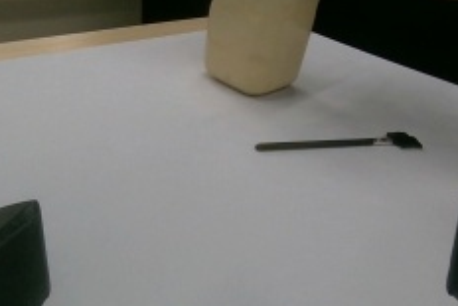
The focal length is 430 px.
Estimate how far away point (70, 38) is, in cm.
54.5
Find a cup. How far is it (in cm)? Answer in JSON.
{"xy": [261, 14], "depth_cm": 37.4}
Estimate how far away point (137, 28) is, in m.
0.618
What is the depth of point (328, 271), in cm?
24.2
